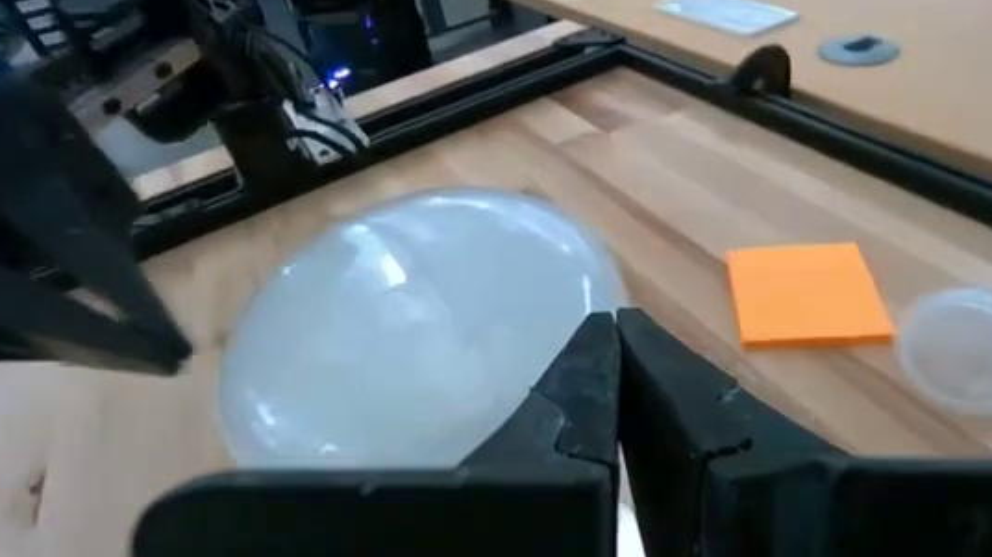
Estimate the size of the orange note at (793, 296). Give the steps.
Actual size: about 7.7 cm
Edge pixels: (733, 300), (877, 292)
Apparent size = sqrt((877 - 733)^2 + (300 - 292)^2) = 144 px
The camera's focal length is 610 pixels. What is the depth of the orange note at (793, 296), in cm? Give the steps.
Distance = focal length * actual size / apparent size = 610 * 7.7 / 144 = 32.6 cm
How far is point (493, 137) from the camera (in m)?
0.565
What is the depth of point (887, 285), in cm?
34.1
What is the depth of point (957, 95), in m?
0.503
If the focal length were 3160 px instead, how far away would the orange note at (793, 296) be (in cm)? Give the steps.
Distance = focal length * actual size / apparent size = 3160 * 7.7 / 144 = 169.0 cm
